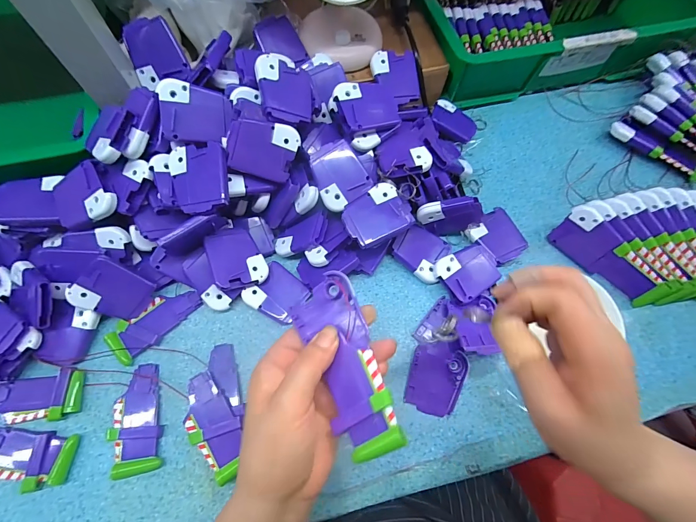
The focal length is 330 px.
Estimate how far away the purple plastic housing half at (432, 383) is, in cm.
32.5
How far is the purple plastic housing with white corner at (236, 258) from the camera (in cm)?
33.6
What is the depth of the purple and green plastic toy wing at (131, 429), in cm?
30.1
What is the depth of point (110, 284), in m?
0.317
